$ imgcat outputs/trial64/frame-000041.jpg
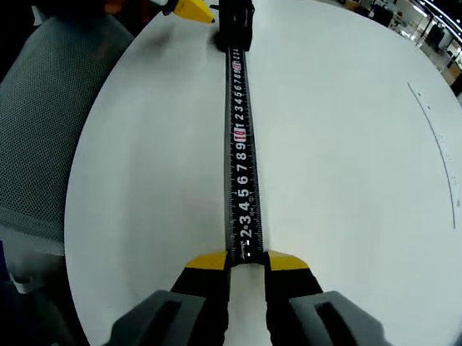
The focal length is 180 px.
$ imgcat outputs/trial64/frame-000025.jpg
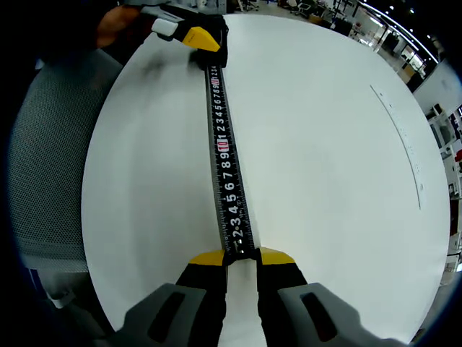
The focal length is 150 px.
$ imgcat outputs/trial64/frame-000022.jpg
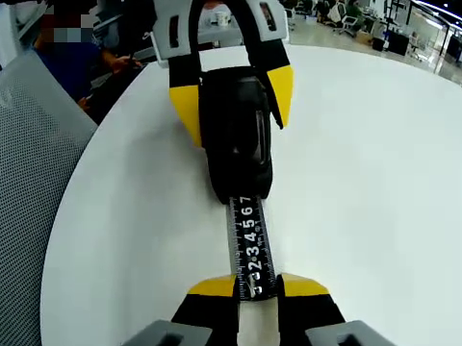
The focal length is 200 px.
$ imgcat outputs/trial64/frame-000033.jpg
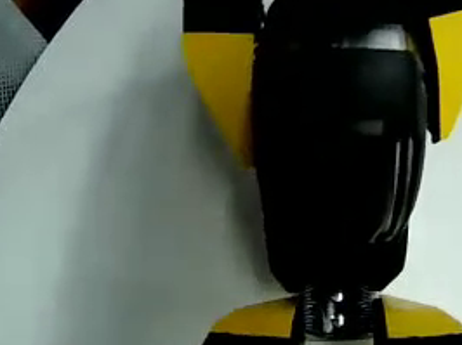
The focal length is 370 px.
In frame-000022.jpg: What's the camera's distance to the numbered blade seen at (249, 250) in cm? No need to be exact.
12
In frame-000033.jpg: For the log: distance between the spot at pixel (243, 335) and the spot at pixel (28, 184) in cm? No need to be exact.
16
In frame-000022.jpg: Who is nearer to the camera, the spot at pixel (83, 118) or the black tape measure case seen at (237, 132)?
black tape measure case seen at (237, 132)
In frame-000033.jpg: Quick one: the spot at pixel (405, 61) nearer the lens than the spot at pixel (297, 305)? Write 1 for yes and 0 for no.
1
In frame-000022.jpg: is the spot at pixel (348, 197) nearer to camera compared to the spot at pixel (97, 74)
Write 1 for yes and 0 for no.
1
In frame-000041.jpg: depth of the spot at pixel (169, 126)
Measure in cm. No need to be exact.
17
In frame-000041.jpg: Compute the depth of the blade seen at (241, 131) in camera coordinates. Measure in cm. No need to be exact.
15
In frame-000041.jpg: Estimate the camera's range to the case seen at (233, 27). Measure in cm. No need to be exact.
17
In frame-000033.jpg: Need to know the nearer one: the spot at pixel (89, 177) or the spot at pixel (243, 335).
spot at pixel (243, 335)
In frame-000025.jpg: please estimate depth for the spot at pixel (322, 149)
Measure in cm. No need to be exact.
15
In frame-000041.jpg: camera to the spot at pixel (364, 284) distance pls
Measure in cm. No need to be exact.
11
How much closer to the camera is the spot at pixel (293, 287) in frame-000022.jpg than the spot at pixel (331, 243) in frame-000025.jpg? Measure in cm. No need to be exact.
4
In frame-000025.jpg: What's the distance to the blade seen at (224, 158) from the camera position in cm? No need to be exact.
13
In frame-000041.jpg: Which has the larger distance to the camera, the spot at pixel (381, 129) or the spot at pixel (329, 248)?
spot at pixel (381, 129)
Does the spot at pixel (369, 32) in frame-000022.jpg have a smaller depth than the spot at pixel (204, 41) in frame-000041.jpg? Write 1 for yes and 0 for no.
0
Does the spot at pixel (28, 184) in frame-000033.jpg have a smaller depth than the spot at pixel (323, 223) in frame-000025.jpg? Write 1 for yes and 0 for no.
0
